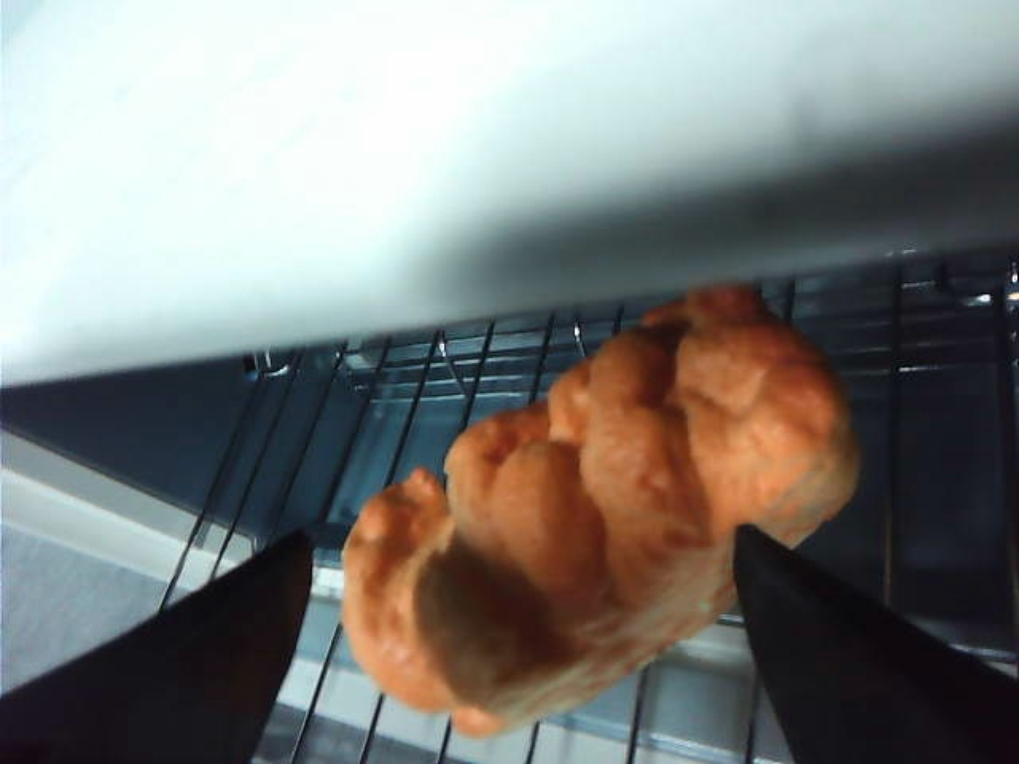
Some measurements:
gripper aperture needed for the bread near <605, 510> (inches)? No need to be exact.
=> 2 in or so.
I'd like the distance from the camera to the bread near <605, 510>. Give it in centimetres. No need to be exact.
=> 12 cm or so.
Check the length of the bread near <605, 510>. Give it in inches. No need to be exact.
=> About 4 in.
